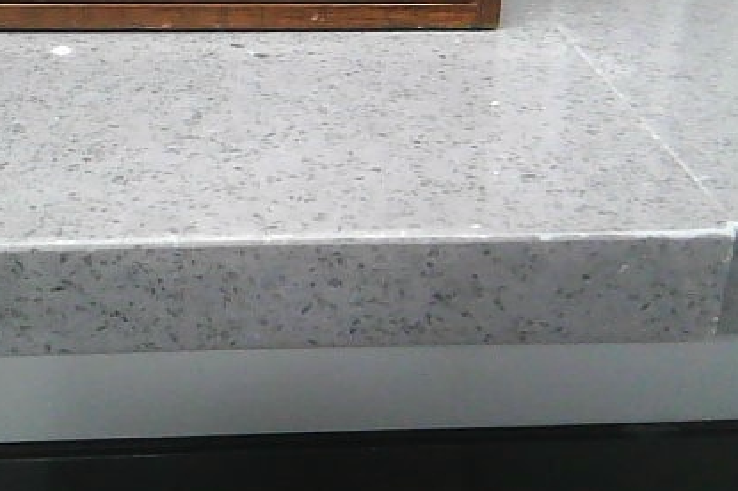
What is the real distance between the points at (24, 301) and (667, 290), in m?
0.194
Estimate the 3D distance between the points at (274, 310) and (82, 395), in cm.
8.2
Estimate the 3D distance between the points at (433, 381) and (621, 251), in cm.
8.3
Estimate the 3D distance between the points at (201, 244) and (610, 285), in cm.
12.4
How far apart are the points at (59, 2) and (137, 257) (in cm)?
19.4
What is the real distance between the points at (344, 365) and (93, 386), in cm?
8.5
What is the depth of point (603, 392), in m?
0.307
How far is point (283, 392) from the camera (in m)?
0.300
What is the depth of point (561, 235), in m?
0.260
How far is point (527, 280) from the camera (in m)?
0.264
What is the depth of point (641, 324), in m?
0.271
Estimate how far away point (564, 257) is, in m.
0.261
